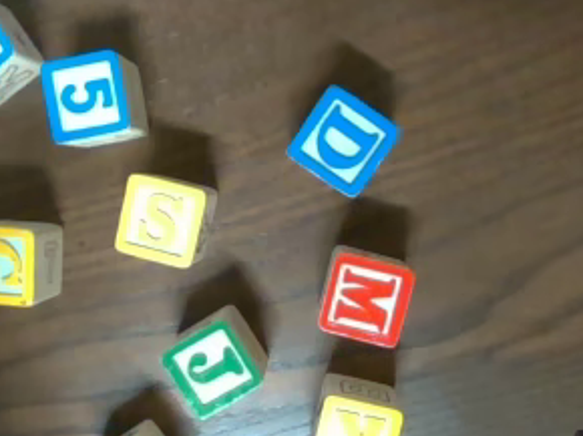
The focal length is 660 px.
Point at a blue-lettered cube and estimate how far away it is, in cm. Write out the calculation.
Location: (344, 139)
Edges: (319, 178), (367, 106)
Apparent size = √((367 − 319)² + (178 − 106)²) = 87 px
Physical size ≈ 3.1 cm
Depth = focal length × physical size / apparent size = 660 × 3.1 / 87 = 23.5 cm
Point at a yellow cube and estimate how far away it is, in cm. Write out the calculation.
Location: (167, 215)
Edges: (121, 211), (207, 230)
Apparent size = √((207 − 121)² + (230 − 211)²) = 88 px
Physical size ≈ 3.3 cm
Depth = focal length × physical size / apparent size = 660 × 3.3 / 88 = 24.8 cm
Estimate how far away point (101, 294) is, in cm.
28.1
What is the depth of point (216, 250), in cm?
27.5
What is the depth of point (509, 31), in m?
0.255
